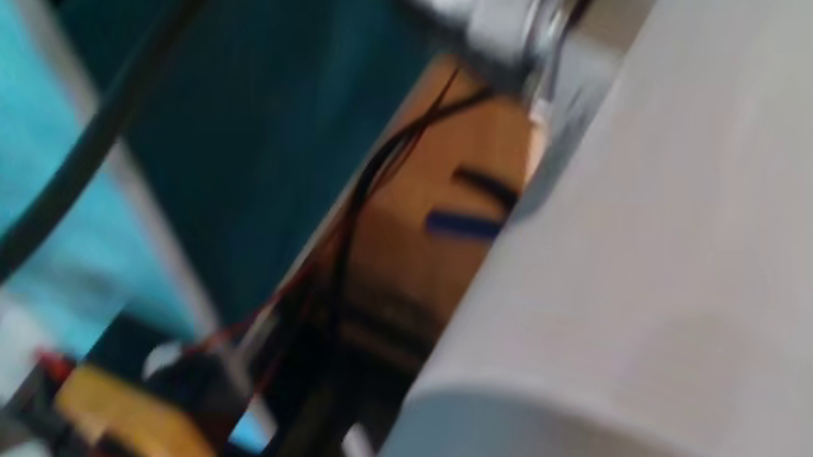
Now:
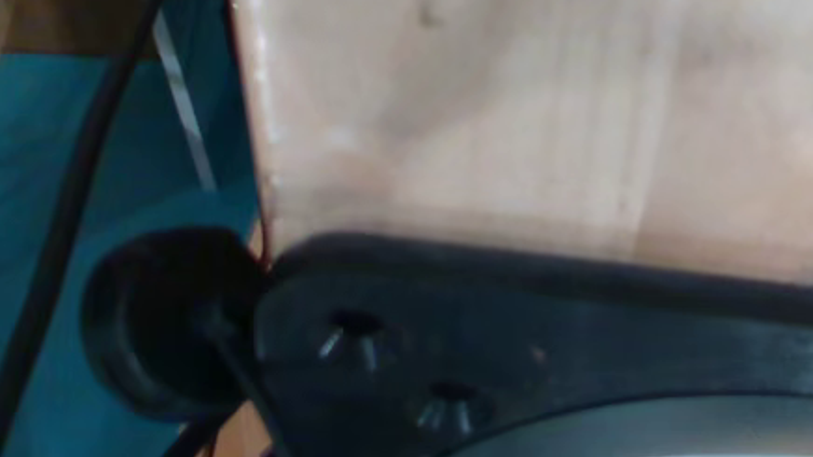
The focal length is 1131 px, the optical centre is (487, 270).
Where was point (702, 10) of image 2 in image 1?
out of view
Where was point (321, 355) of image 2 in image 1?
out of view
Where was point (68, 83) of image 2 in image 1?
out of view
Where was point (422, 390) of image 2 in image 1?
out of view
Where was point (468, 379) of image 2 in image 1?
out of view
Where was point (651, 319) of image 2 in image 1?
out of view
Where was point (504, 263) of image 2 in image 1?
out of view
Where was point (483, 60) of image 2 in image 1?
out of view
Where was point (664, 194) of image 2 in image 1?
out of view
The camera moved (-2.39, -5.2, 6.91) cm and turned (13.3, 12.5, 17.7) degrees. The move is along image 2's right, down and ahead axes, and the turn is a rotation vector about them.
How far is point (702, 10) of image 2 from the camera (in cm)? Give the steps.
In image 1: out of view, so can't triangulate
Depth by eye ≈ 10.0 cm
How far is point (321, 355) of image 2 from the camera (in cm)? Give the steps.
In image 1: out of view, so can't triangulate
Depth by eye ≈ 13.6 cm
